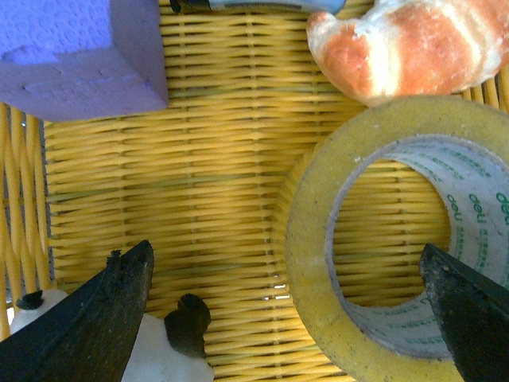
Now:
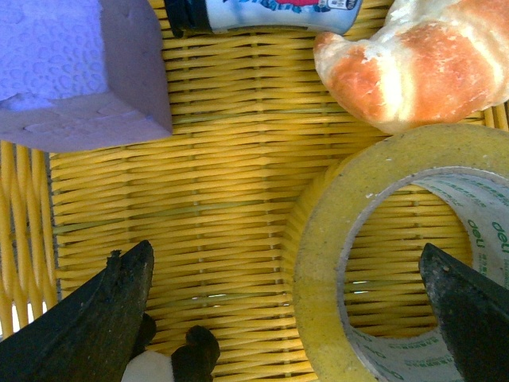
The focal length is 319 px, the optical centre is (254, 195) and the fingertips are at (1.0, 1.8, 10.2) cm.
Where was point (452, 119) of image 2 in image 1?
[434, 95]
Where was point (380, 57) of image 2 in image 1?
[369, 34]
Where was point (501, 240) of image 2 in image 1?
[477, 211]
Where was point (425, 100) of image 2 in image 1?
[409, 75]
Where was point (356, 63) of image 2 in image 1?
[347, 39]
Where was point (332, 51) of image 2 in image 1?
[324, 28]
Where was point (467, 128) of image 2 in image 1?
[447, 99]
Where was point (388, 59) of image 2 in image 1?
[376, 36]
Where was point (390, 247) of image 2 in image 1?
[375, 221]
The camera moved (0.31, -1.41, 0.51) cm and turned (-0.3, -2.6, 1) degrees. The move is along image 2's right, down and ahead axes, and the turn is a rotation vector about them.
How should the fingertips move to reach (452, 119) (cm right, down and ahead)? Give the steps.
Same point in image 1: (434, 95)
Lens distortion: small
Without the rotation = (434, 95) rotated by (0.3, 2.6, -1) degrees = (452, 87)
Shift in y = 87 − 119 = -32 px
Pixels from centre = 87 − 195 = -108 px
Depth = (focal length × move down − pixels from centre × move ahead) ÷ shift = (319 × (-1.41) − (-108) × 0.51) ÷ (-32) = (-449.79 − (-55.08)) ÷ (-32) = -394.71 ÷ (-32) = 12.3 cm
Right of the camera = (x − centre x) × depth ÷ focal length = (452 − 254) × 12.3 ÷ 319 = 7.6 cm
Down from the camera = (y − centre y) × depth ÷ focal length = (119 − 195) × 12.3 ÷ 319 = -2.9 cm
From the fingertips = (right, down, depth) − fingertips = (7.6, -2.9, 12.3) − (1.0, 1.8, 10.2) = (6.6, -4.7, 2.1) cm
Would closing now pinch that exact spot? no
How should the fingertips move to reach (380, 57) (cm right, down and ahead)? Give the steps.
Same point in image 1: (369, 34)
Lens distortion: small
Without the rotation = (369, 34) rotated by (0.3, 2.6, -1) degrees = (383, 27)
Shift in y = 27 − 57 = -30 px
Pixels from centre = 27 − 195 = -168 px
Depth = (focal length × move down − pixels from centre × move ahead) ÷ shift = (319 × (-1.41) − (-168) × 0.51) ÷ (-30) = (-449.79 − (-85.68)) ÷ (-30) = -364.11 ÷ (-30) = 12.1 cm
Right of the camera = (x − centre x) × depth ÷ focal length = (380 − 254) × 12.1 ÷ 319 = 4.8 cm
Down from the camera = (y − centre y) × depth ÷ focal length = (57 − 195) × 12.1 ÷ 319 = -5.2 cm
From the fingertips = (right, down, depth) − fingertips = (4.8, -5.2, 12.1) − (1.0, 1.8, 10.2) = (3.8, -7.0, 1.9) cm
Would closing now pinch that exact spot? no
